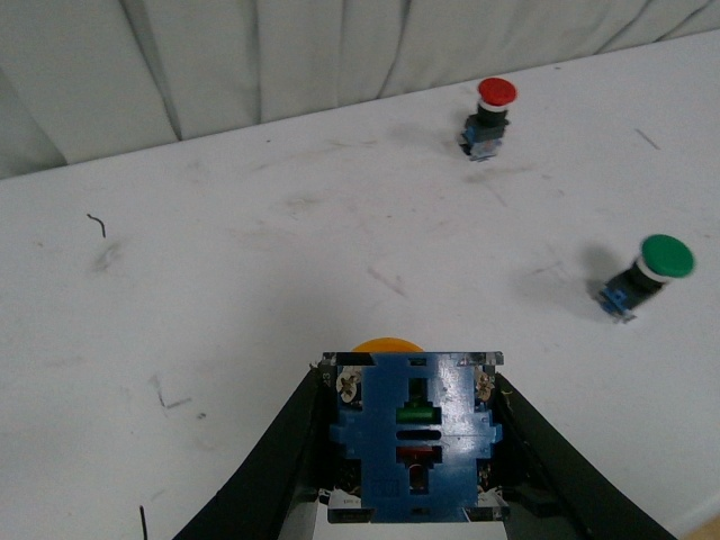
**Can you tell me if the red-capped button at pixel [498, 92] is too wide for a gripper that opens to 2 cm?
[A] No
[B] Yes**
B

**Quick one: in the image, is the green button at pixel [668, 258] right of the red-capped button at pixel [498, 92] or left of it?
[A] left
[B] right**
B

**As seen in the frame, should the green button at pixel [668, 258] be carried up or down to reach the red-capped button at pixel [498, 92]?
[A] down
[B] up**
B

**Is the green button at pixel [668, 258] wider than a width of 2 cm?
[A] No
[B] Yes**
B

